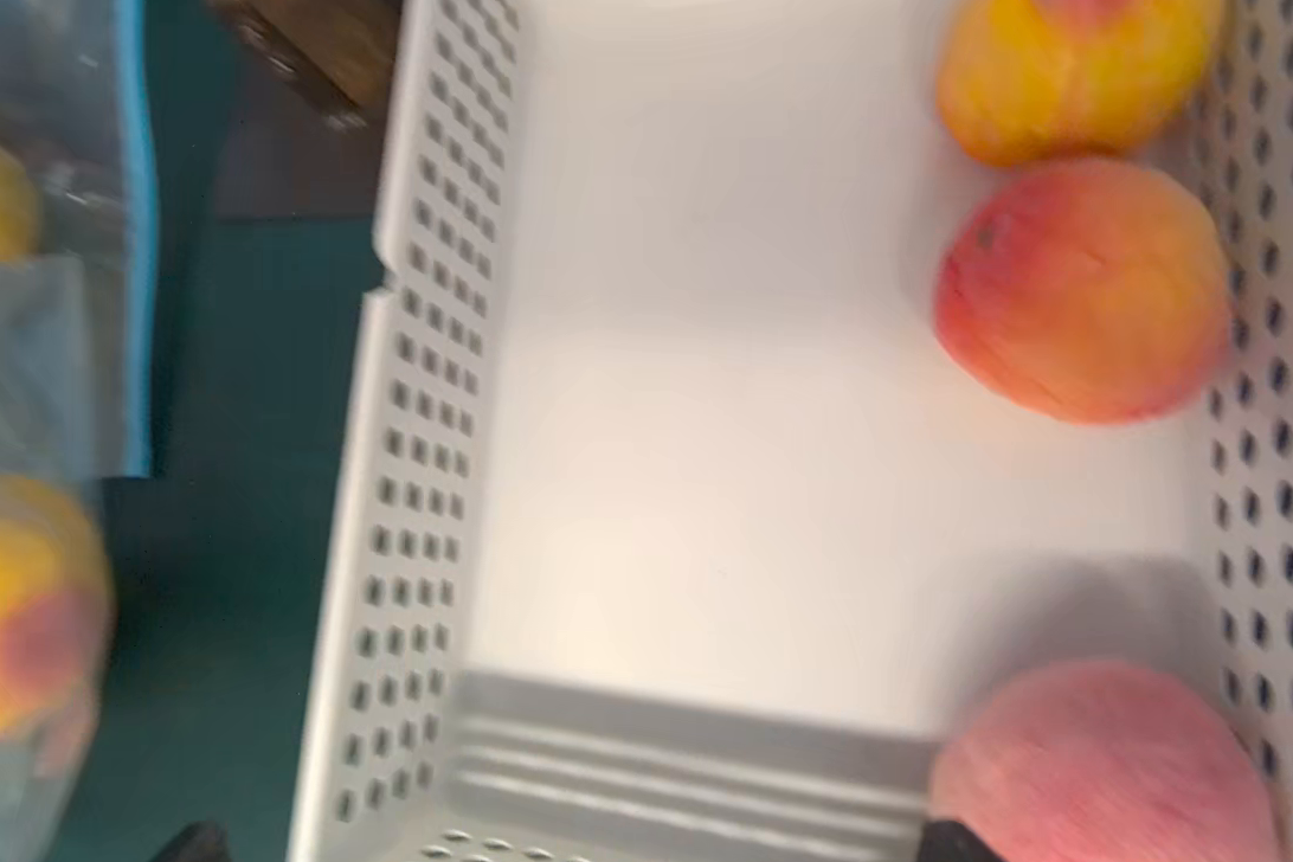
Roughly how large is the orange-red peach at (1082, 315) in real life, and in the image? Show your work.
True size ≈ 7.2 cm
Opposite edges: (1082, 158), (1082, 425)
Size in the image = 425 - 158 = 267 px
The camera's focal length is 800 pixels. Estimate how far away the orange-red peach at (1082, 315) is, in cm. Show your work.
Depth = focal length * true size / size in the image = 800 * 7.2 / 267 = 21.6 cm
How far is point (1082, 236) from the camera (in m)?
0.219
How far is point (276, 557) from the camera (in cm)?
35.2
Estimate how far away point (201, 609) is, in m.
0.360
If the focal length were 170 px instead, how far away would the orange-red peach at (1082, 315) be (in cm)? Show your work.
Depth = focal length * true size / size in the image = 170 * 7.2 / 267 = 4.6 cm
